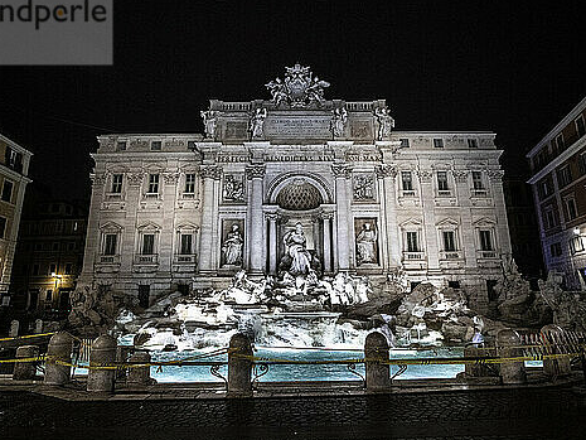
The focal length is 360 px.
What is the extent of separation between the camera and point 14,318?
89.4 ft

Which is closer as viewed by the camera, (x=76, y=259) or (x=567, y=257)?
(x=567, y=257)

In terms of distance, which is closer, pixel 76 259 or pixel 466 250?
pixel 466 250

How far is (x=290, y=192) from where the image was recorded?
30.1 metres

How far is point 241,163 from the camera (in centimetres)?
2951

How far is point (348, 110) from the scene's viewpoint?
30.9 m

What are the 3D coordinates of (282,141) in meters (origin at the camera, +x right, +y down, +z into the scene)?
(-0.80, -6.37, 29.40)

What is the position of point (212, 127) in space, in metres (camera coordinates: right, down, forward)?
(-6.72, -7.69, 30.32)

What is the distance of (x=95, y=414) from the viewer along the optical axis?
6885 millimetres

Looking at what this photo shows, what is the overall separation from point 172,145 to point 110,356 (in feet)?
85.8

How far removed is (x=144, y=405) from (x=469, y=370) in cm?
772

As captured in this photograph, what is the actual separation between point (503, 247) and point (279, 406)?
27.4 meters

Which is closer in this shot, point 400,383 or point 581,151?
point 400,383

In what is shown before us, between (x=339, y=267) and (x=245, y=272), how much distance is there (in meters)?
7.09

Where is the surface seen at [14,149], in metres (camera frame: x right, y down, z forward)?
(-24.27, -6.15, 32.03)

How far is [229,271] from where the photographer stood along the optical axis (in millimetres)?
26979

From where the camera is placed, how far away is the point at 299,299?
21.2 meters

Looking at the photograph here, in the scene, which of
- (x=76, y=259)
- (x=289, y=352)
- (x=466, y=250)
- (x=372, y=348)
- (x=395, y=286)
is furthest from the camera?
(x=76, y=259)

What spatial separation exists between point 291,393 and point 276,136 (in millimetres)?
24580

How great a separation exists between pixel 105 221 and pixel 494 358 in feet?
99.2

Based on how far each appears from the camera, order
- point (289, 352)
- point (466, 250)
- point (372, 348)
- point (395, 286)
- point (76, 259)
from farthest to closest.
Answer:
1. point (76, 259)
2. point (466, 250)
3. point (395, 286)
4. point (289, 352)
5. point (372, 348)

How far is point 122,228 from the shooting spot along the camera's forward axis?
2999 centimetres

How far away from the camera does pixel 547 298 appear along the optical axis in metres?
19.5
